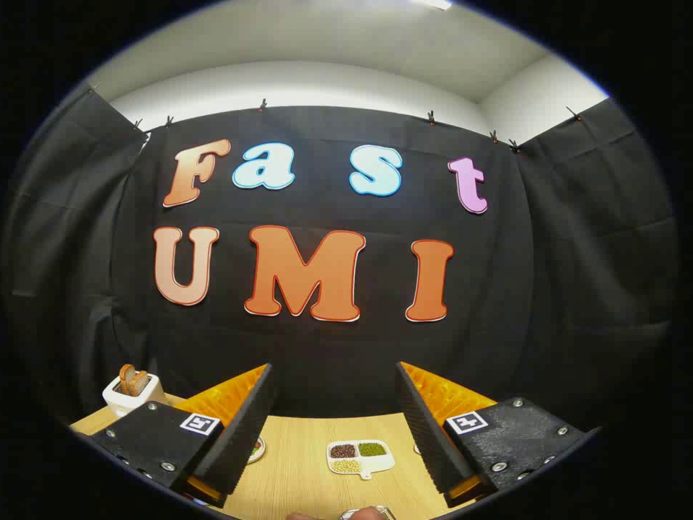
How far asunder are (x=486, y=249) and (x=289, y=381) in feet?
2.658

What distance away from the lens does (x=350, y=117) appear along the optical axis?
719mm

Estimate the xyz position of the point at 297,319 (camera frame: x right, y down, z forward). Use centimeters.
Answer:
(-13.8, 19.4, 64.4)

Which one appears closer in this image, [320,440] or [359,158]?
[320,440]

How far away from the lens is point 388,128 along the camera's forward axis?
72.3 centimetres

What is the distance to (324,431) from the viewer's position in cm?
47.6

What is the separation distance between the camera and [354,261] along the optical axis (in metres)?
0.664

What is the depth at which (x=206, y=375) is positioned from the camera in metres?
0.618

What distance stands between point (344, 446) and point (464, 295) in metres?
0.613

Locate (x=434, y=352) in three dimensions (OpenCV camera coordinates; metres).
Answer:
(0.281, 0.330, 0.661)

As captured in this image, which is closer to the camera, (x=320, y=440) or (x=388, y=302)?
(x=320, y=440)

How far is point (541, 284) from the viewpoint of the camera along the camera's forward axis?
706 millimetres

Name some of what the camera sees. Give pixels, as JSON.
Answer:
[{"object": "white divided dish", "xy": [360, 456]}, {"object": "white toaster", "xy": [133, 393]}, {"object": "wooden table", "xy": [302, 469]}, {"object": "small round plate", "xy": [257, 449]}]

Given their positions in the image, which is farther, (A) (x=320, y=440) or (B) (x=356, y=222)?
(B) (x=356, y=222)

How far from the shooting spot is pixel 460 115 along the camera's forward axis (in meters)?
0.793

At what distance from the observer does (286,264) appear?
2.145 feet

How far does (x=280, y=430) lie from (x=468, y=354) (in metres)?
0.653

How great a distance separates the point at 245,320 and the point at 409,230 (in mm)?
579
